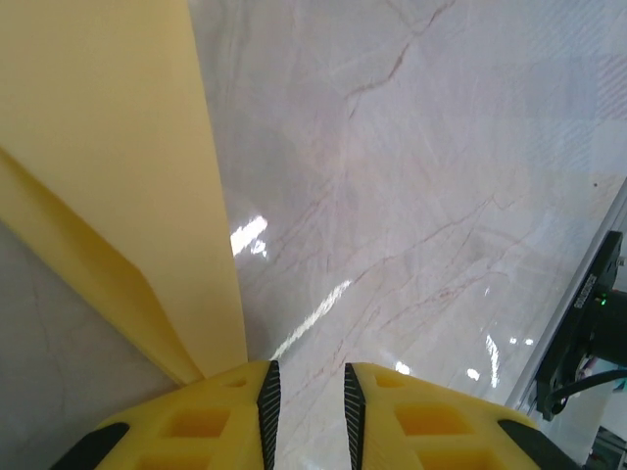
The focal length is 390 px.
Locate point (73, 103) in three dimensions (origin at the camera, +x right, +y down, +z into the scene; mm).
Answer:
(-34, -19, 56)

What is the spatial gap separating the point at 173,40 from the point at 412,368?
0.448ft

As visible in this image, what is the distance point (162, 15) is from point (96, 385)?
2.51 inches

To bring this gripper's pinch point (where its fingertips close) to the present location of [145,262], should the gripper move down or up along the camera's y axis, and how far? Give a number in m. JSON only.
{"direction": "up", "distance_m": 0.030}

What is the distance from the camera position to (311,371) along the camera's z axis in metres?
0.11

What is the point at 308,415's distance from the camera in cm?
11.1

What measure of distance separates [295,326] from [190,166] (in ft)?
0.16

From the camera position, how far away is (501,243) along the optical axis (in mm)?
186

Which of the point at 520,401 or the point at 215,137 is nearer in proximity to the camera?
the point at 215,137

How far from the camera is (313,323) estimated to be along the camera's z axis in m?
0.10

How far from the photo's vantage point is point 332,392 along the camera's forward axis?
11.6 centimetres

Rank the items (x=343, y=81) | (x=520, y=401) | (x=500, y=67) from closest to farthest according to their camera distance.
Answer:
(x=343, y=81)
(x=500, y=67)
(x=520, y=401)

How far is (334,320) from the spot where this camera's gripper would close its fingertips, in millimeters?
21

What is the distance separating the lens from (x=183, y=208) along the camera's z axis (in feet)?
0.23

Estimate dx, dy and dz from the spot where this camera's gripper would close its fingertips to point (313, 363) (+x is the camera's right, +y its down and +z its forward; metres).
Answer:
(0.001, 0.000, 0.014)

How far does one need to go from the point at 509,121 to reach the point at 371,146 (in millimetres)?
95

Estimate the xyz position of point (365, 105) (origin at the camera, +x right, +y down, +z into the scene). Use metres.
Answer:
(0.015, -0.034, 0.099)

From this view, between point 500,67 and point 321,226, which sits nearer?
point 321,226

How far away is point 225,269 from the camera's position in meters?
0.08

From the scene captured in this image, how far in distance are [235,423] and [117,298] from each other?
0.03 meters

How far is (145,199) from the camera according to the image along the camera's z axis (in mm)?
65

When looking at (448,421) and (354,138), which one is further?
(354,138)

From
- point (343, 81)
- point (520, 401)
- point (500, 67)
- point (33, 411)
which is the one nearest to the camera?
point (33, 411)

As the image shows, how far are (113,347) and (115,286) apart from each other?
0.46 inches

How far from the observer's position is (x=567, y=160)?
0.24m

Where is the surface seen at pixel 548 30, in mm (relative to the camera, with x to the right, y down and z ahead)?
(108, -93, 172)

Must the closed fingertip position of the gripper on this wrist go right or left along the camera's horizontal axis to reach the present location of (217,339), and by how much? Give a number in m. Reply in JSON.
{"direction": "left", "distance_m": 0.020}
